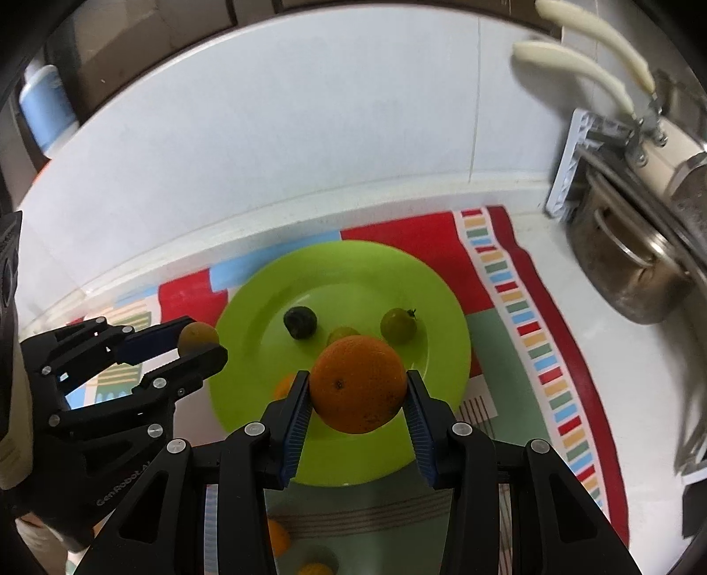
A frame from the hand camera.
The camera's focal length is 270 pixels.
Query: In terms of depth, which comes first from the camera: the small yellow fruit @ (197, 334) or the dark fruit @ (300, 320)?
Result: The small yellow fruit.
Query: will need to grip the dark fruit @ (300, 320), how wide is it
[cm] A rough figure will do.
Result: About 3 cm.
Query: is the orange fruit @ (357, 378) thinner than 2.1 cm across
Write 1 for yes and 0 for no.
Result: 0
Query: How far is the orange fruit @ (357, 378) from where the picture was taken? [cm] A rough figure will do.
Result: About 10 cm.
Query: distance the small yellow fruit @ (197, 334) and the orange fruit @ (357, 378)
[cm] A rough figure will do.
Result: About 10 cm.
